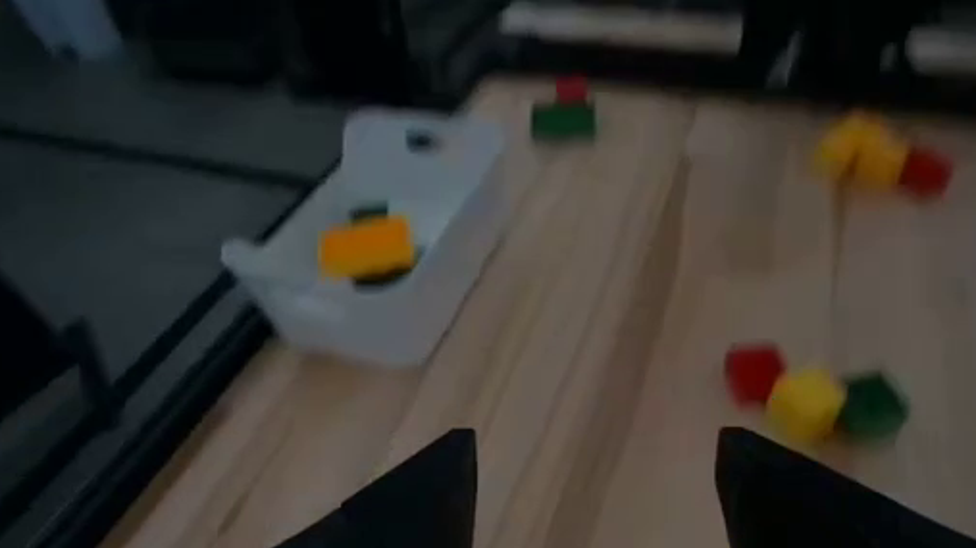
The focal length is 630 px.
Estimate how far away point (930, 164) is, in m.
0.521
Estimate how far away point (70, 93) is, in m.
2.720
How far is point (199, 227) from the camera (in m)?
2.015
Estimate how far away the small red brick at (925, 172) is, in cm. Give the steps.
True span ≈ 3.7 cm
Opposite edges: (906, 163), (947, 184)
Apparent span = √((947 - 906)² + (184 - 163)²) = 46 px
Distance = focal length × true span / apparent span = 630 × 3.7 / 46 = 50.7 cm
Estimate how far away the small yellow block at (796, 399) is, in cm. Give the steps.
True span ≈ 3.8 cm
Opposite edges: (774, 390), (836, 416)
Apparent span = √((836 - 774)² + (416 - 390)²) = 67 px
Distance = focal length × true span / apparent span = 630 × 3.8 / 67 = 35.7 cm
